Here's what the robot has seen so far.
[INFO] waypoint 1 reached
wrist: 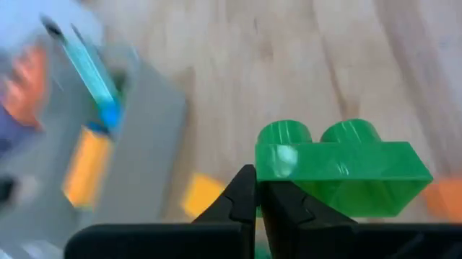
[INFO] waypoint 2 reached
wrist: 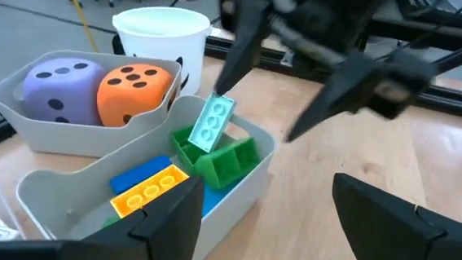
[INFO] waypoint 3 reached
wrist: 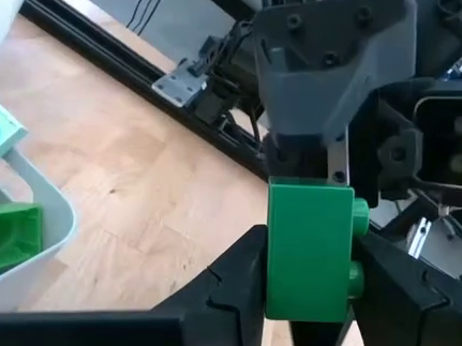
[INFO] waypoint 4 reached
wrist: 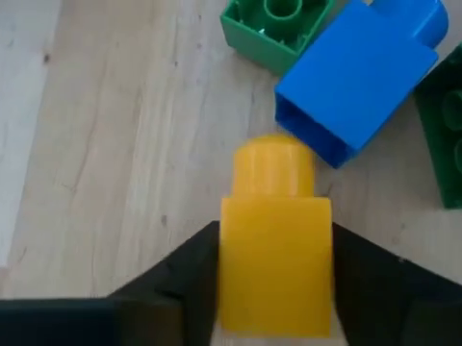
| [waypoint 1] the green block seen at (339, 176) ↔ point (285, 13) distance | 21.1 centimeters. |
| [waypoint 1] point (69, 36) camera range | 34.1 centimeters. |
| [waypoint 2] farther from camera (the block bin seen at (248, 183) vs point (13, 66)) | Point (13, 66). |
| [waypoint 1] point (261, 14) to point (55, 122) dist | 26.7 centimeters. |
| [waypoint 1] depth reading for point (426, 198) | 14.8 centimeters. |
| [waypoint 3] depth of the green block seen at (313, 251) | 8.3 centimeters. |
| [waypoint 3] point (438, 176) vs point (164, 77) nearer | Point (438, 176). |
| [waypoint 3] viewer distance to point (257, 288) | 8.0 centimeters. |
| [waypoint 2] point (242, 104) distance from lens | 46.3 centimeters. |
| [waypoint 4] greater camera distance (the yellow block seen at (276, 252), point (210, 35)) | Point (210, 35). |
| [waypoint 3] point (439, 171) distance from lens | 15.0 centimeters. |
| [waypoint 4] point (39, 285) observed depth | 13.1 centimeters. |
